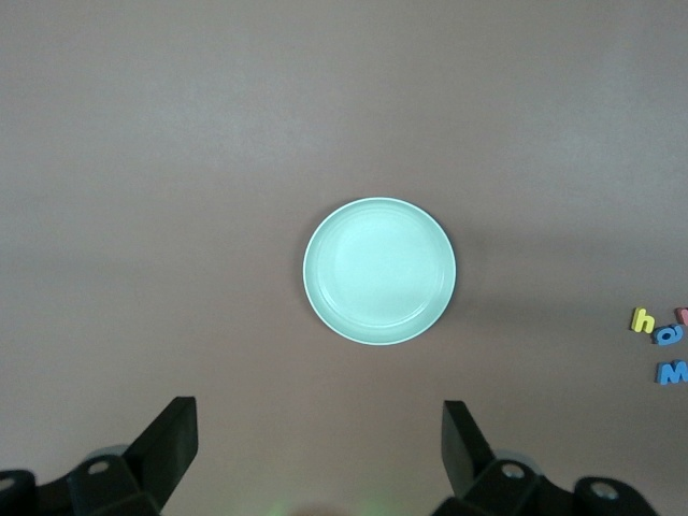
What depth would a depth sensor at the camera report for the green plate at column 380, row 270 in m?
0.565 m from the camera.

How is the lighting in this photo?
Soft and somewhat dim, with faint shadows.

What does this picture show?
A pale mint-green plate sits on a plain greyish-beige surface, with a few colorful letters at the right edge and two black gripper fingers at the bottom.

Estimate the real-world distance between the surface at column 371, row 429 and the green plate at column 380, row 270. I need it in m.
Around 0.246 m, point to point.

distance from camera to the surface at column 452, row 23 in m?
That's 0.499 m.

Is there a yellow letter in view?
Yes, a yellow h.

